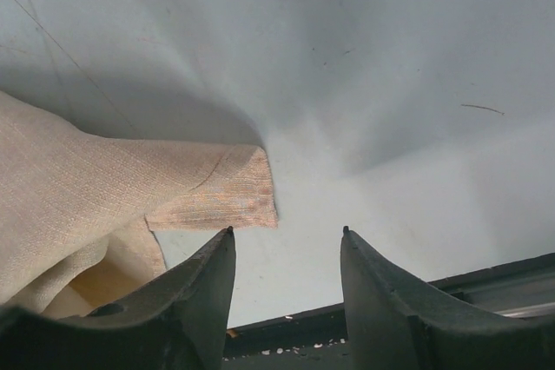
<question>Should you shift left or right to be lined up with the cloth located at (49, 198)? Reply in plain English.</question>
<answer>To reach the cloth located at (49, 198), the hand has to go left.</answer>
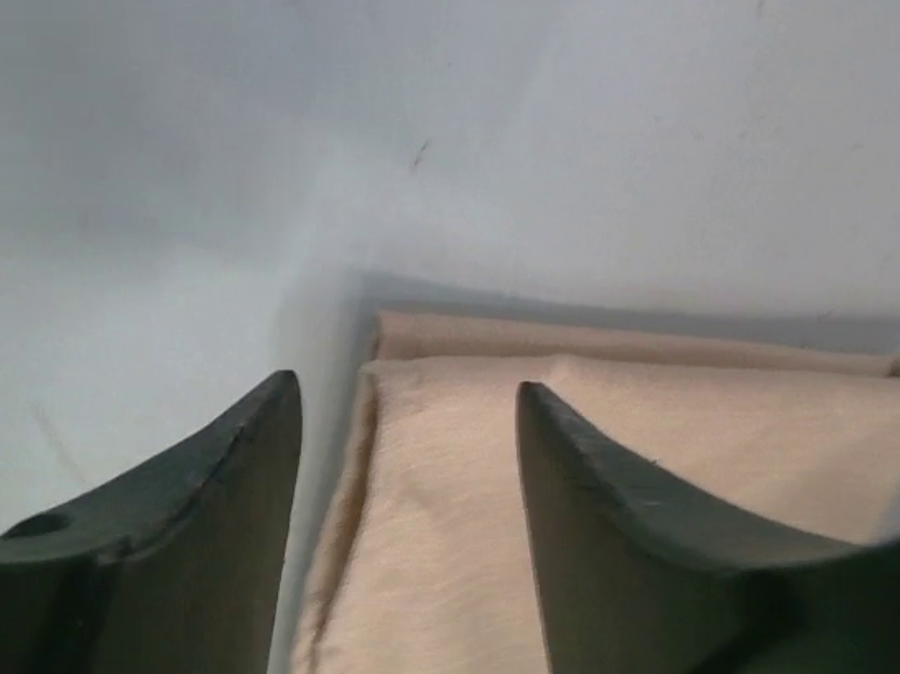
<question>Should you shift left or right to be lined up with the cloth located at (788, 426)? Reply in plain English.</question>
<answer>To reach the cloth located at (788, 426), the hand has to go right.</answer>
